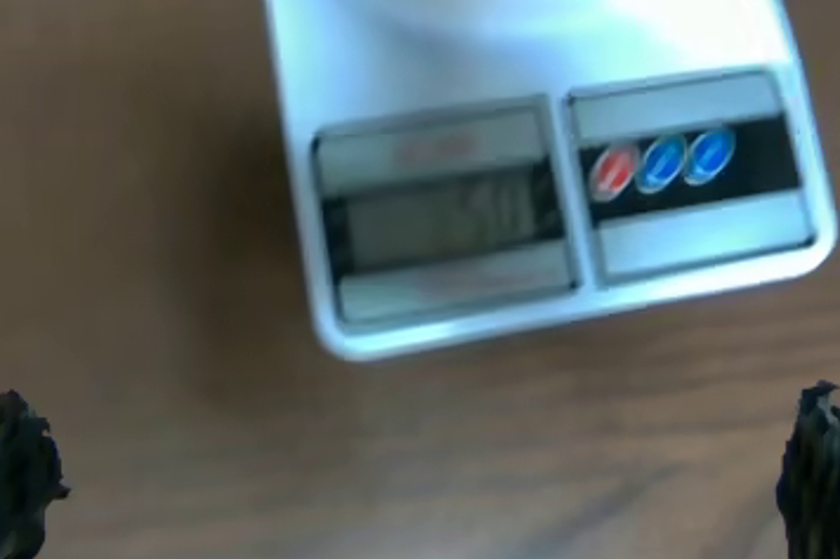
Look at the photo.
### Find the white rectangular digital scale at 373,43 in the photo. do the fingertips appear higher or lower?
The fingertips are lower in the photo.

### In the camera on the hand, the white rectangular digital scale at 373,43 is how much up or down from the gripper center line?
1.1cm up relative to the gripper axis.

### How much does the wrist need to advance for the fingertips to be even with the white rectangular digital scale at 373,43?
14.6cm from the fingertips.

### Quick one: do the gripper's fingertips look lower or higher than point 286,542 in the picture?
In the picture, the gripper's fingertips appear higher than point 286,542.

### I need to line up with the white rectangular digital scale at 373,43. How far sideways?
It's 1.5cm to the left.

